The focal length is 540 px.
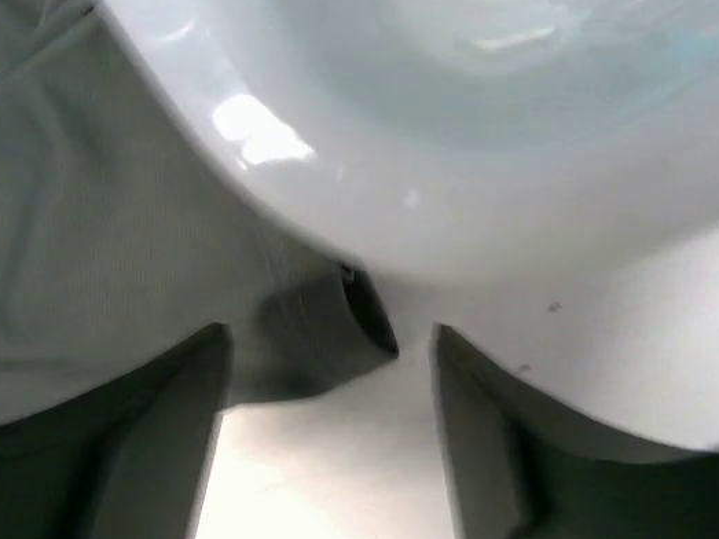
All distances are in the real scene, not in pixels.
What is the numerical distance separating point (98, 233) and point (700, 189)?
0.606 feet

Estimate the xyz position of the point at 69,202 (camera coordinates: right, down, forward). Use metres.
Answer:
(-0.098, -0.023, 0.180)

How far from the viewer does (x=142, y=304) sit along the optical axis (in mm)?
187

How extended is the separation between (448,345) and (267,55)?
9.7 centimetres

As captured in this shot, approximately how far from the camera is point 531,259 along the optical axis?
15.9 centimetres

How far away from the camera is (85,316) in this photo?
19.2 centimetres

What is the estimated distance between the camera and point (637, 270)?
0.154 metres

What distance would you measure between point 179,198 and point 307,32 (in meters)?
0.065

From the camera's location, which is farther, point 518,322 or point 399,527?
point 399,527

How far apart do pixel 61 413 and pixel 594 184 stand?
0.456 ft

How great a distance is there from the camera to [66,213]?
0.595 feet

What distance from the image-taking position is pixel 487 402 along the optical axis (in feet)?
0.315

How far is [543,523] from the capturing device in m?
0.069

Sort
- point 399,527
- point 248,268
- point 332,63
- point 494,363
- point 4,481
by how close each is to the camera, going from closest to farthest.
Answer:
point 4,481 → point 494,363 → point 332,63 → point 248,268 → point 399,527

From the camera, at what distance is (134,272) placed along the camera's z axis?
0.603 ft

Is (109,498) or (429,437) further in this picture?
(429,437)

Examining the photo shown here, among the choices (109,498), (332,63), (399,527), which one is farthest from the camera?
(399,527)

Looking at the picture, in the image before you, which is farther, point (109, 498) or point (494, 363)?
point (494, 363)

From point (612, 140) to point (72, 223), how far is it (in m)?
0.172

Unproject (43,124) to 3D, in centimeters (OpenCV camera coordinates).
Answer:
(-10.3, -4.7, 17.3)

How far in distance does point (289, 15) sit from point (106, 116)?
6.6 centimetres

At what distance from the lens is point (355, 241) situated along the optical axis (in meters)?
0.166

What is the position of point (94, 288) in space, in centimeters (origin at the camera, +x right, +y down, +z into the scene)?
(-9.4, 0.7, 18.8)
